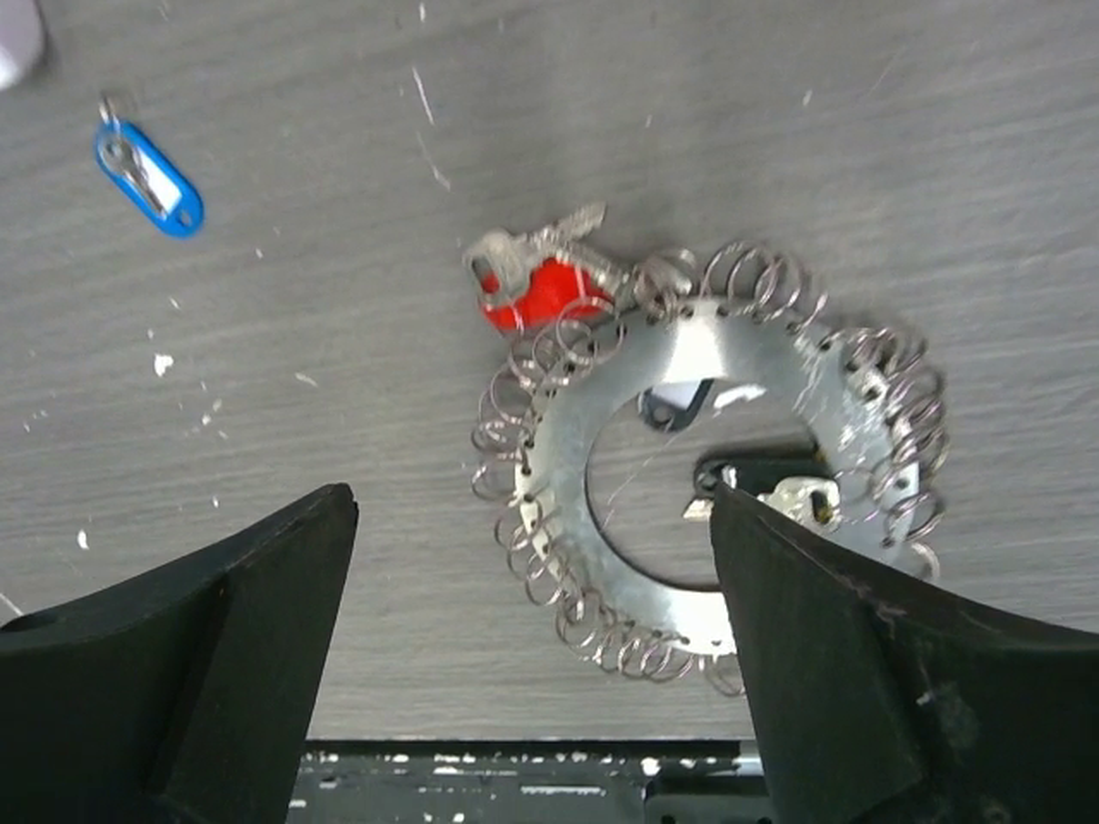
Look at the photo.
Moving the blue-tagged key at pixel (150, 177) which way, left or right, would make it less off-centre in the picture?
Answer:
right
Should I tell a person facing the camera to turn to their left from the blue-tagged key at pixel (150, 177) to find the red-headed key at pixel (541, 287)?
Answer:
yes
